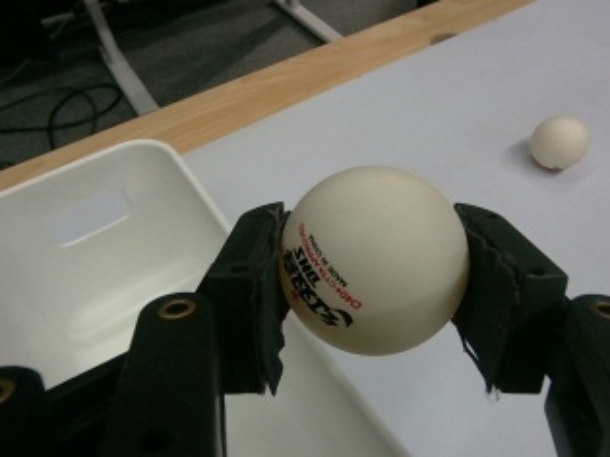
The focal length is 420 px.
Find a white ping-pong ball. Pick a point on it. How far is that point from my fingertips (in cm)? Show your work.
Where the fingertips would meet: at (367, 249), depth ≈ 11.2 cm
White ping-pong ball: at (372, 239), depth ≈ 8.3 cm
Ahead = object depth − fingertip depth = 8.3 − 11.2 = -2.9 cm
Right of the fingertips ≈ -0.2 cm
Down from the fingertips ≈ -0.4 cm
Straight-line distance = √(ahead² + right² + down²) = √((-2.9)² + (-0.2)² + (-0.4)²) = 2.9 cm
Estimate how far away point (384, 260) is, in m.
0.082
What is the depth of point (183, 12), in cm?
177.6
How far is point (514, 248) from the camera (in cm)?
8.2
